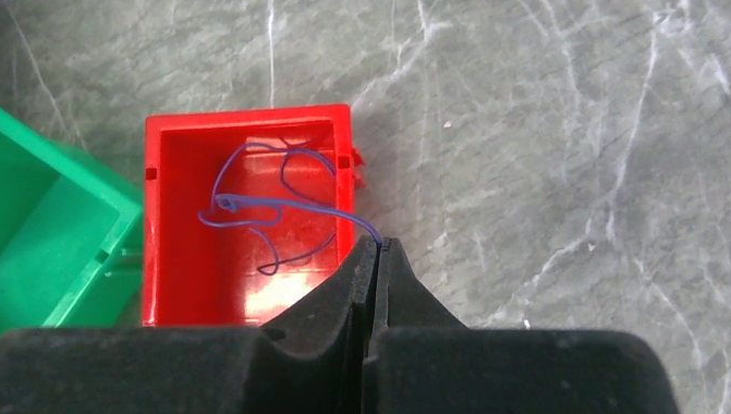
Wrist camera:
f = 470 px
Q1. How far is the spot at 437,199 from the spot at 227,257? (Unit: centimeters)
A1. 15.6

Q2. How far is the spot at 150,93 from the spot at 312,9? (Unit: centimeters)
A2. 13.9

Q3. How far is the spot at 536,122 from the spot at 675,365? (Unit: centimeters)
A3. 19.5

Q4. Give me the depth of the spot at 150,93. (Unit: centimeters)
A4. 36.6

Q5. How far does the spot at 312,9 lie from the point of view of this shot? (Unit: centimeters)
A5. 36.1

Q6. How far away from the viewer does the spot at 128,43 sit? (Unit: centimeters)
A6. 37.2

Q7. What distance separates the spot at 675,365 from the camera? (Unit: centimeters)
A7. 31.6

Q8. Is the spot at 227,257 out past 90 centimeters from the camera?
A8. Nope

